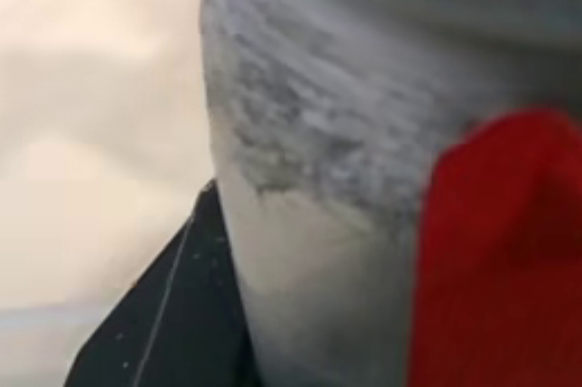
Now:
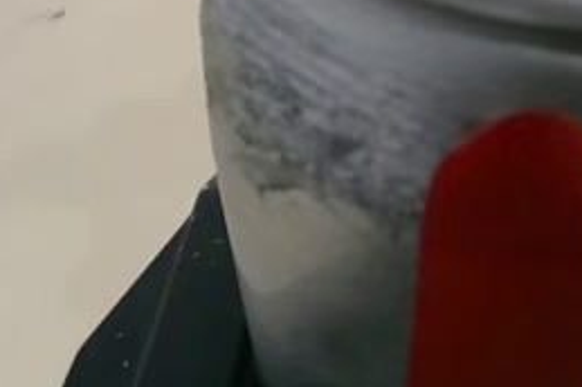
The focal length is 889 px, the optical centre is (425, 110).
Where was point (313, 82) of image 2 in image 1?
moved
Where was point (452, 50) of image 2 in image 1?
moved
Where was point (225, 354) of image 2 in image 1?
on the gripper
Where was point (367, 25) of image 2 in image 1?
moved
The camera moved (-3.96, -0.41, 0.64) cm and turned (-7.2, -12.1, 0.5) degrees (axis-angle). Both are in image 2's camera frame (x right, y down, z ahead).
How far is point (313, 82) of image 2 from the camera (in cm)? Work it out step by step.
Same point in image 1: it moved, so can't triangulate
Depth ≈ 5.3 cm
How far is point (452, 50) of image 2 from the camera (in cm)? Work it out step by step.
Same point in image 1: it moved, so can't triangulate
Depth ≈ 5.1 cm
